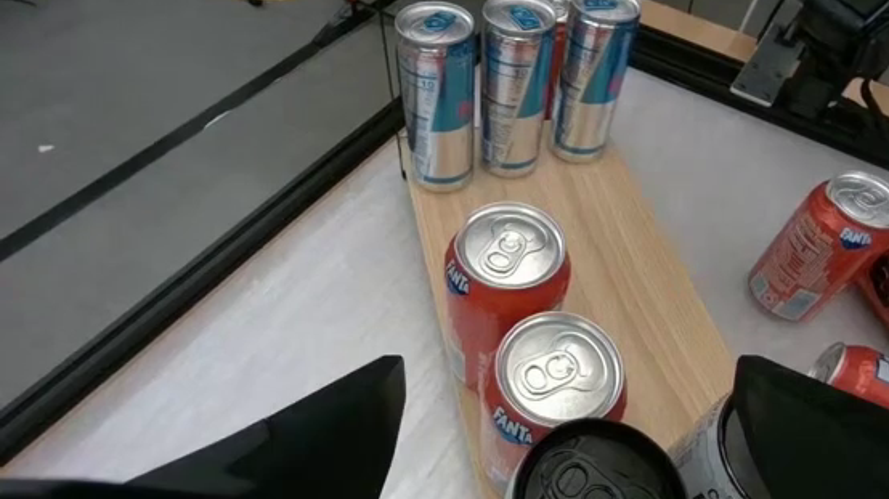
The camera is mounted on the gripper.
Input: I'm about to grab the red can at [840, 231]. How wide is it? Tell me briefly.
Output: It's about 2.4 inches across.
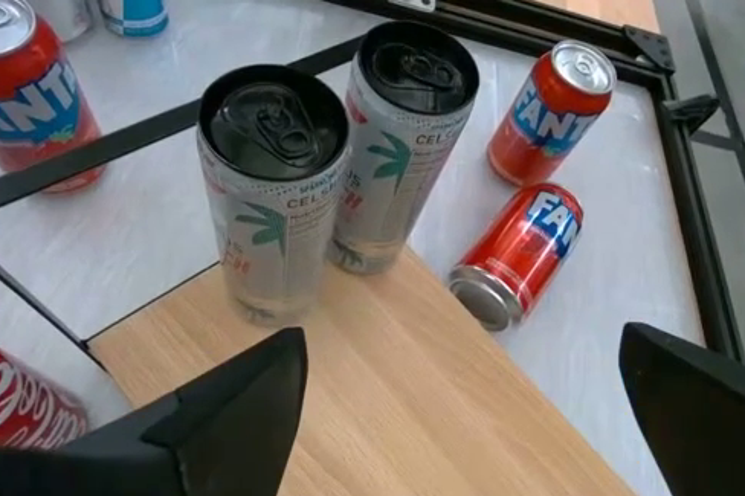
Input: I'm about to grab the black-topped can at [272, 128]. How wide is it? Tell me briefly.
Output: It's about 2.0 inches across.
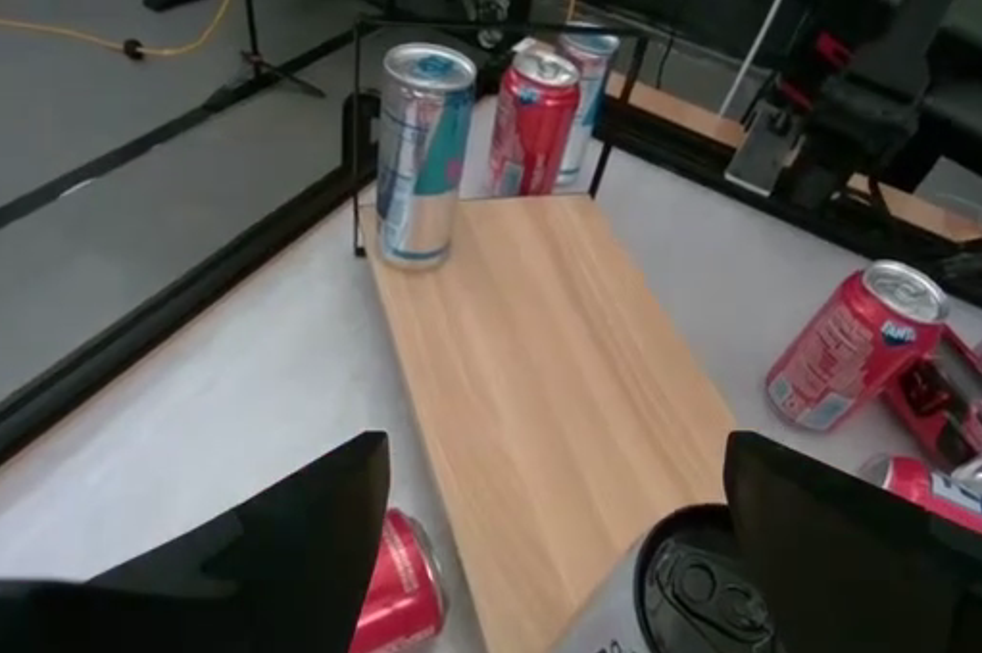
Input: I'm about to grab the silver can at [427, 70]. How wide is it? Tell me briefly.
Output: It's about 2.0 inches across.
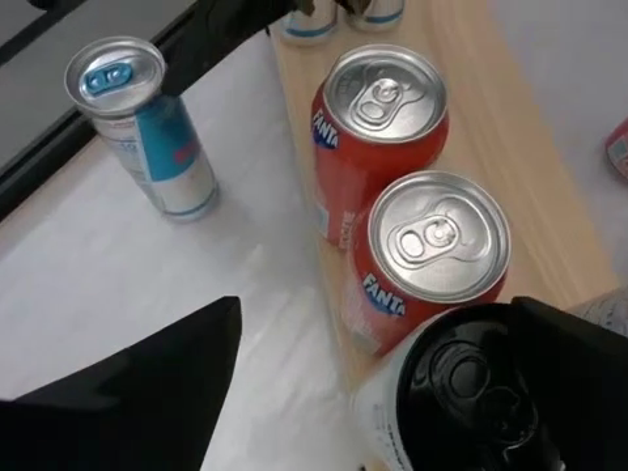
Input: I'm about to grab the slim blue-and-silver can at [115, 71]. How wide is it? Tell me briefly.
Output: It's about 2.0 inches across.
